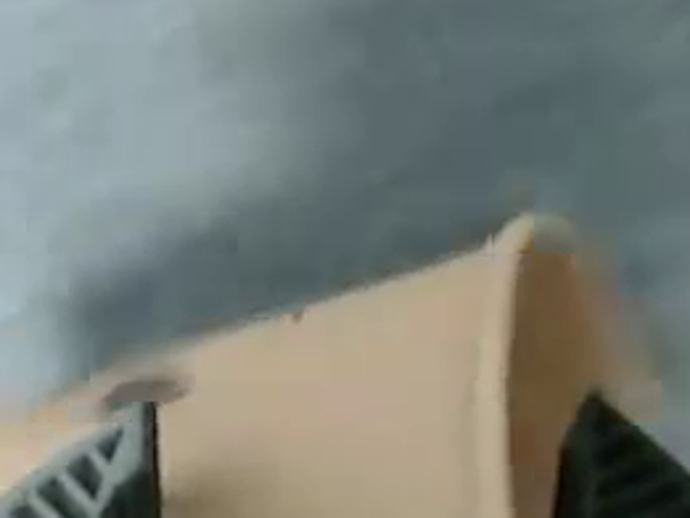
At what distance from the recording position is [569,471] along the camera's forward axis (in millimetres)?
116

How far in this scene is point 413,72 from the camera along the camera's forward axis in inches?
5.79

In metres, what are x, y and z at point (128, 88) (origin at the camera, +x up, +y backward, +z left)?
(0.022, -0.153, 0.028)

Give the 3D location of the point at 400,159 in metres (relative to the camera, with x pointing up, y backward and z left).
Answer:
(0.012, -0.149, -0.007)

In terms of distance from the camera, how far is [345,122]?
0.489 feet

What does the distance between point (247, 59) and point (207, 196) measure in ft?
0.060

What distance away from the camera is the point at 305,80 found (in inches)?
5.88

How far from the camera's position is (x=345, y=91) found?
0.149 metres

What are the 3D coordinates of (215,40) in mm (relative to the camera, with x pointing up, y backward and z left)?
(28, -150, 16)

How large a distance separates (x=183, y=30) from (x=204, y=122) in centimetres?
1.2

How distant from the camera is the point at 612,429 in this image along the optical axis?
12.0 cm

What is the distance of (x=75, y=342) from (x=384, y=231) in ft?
0.145

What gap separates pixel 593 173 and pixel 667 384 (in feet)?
0.088

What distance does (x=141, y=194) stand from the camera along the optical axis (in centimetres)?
15.4

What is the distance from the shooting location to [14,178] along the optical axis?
15.7 centimetres

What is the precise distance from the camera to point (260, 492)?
0.406 feet
